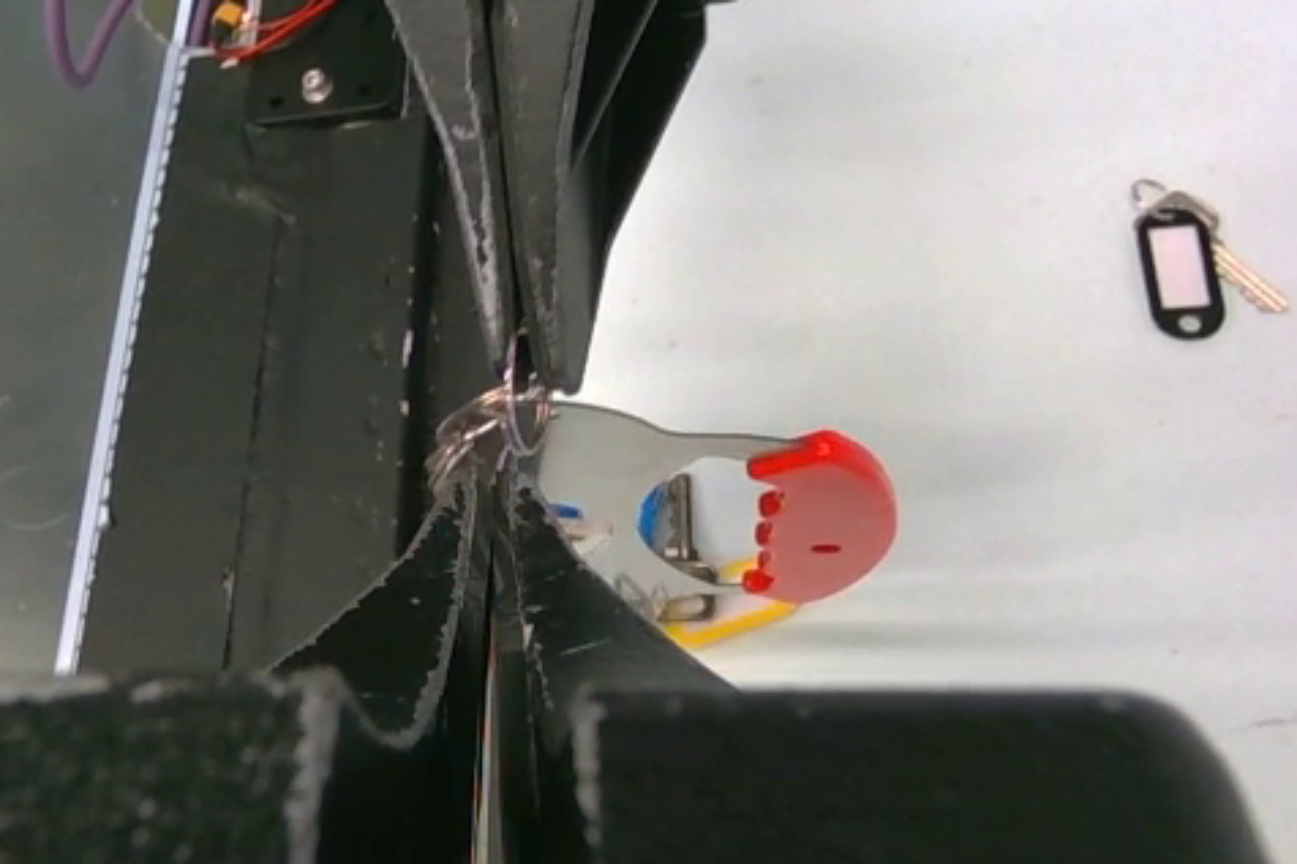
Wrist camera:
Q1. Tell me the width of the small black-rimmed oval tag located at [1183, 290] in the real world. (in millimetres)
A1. 22 mm

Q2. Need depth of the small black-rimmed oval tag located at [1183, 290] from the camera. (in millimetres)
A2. 352 mm

